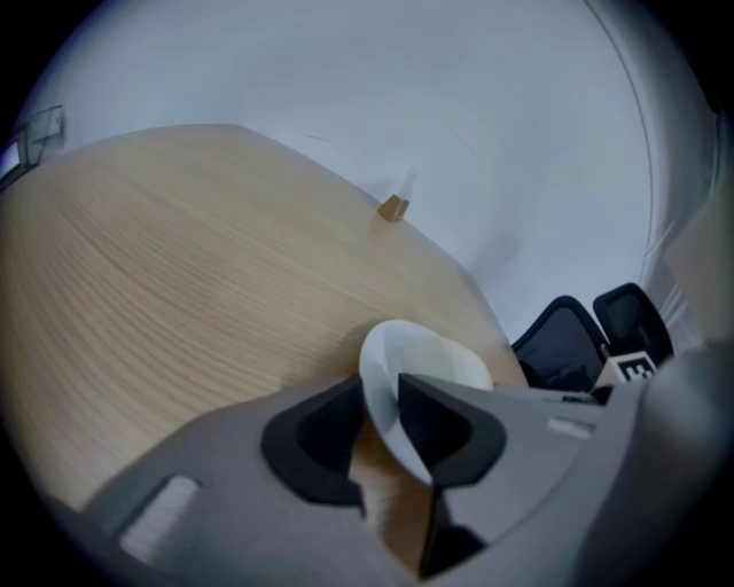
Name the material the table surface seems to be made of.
Wood or wood-look laminate.

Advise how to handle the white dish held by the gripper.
Grip the rim gently and keep it steady.

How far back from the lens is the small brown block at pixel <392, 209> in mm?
388 millimeters.

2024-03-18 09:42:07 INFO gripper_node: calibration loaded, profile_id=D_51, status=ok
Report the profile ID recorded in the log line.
D_51

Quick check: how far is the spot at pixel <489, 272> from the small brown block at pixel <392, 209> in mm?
511 millimeters.

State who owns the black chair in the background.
I can't tell who owns the chair from a photo.

